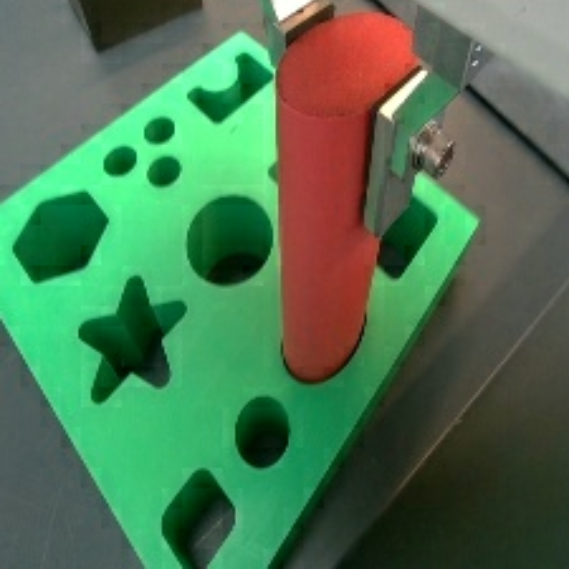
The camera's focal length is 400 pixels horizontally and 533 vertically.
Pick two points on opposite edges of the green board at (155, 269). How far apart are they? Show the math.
Actual span ≈ 23.4 cm
Edge pixels: (38, 177), (358, 428)
Span in the image = √((358 - 38)² + (428 - 177)²) = 407 px
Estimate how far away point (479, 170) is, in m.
0.347
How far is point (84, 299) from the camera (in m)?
0.219
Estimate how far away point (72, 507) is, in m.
0.218
